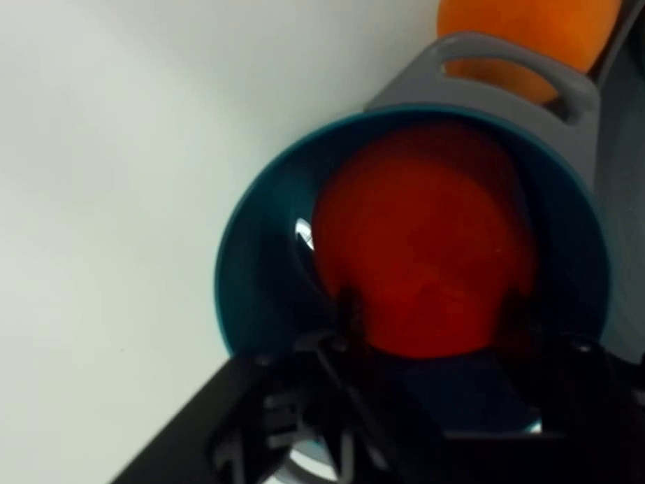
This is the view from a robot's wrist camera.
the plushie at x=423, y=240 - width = 7 cm.
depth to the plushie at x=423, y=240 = 15 cm.
